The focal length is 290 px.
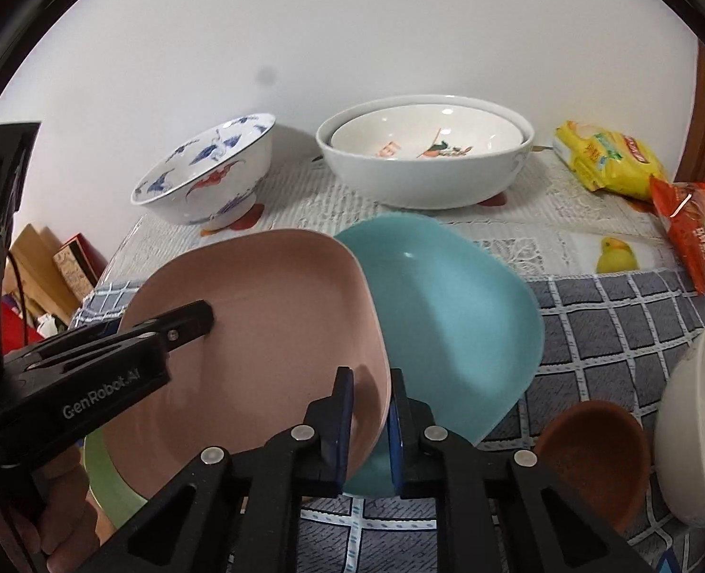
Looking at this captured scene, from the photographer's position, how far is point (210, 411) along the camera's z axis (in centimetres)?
13.0

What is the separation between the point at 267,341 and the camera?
14.9 cm

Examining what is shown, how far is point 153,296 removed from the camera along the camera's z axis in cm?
14.7

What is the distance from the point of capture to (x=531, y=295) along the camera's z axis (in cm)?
13.0

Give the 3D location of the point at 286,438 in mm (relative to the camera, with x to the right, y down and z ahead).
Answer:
(-19, 42, 72)

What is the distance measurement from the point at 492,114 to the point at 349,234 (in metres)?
0.217

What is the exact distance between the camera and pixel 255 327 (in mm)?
154

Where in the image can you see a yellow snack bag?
(606,164)

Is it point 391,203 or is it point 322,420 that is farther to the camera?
point 391,203

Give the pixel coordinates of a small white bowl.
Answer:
(700, 421)

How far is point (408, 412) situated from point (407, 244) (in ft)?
0.414

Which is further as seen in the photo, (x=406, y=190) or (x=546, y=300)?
(x=406, y=190)

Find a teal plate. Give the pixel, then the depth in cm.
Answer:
(449, 321), 16.3 cm

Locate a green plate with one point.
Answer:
[107, 482]

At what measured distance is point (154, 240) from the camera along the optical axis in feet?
1.060

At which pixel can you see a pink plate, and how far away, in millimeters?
(259, 311), 159 millimeters

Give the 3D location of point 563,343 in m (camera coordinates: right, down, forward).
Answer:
(0.126, 0.033, 0.140)

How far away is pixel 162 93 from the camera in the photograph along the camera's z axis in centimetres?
28.5

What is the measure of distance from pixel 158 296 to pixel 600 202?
15.61 inches

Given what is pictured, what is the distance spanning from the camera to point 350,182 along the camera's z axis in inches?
8.85

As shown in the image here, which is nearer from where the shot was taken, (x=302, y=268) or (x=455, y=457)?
(x=455, y=457)

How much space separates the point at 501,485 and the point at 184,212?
29.4 centimetres

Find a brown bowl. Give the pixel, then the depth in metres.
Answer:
(596,449), 0.088 metres
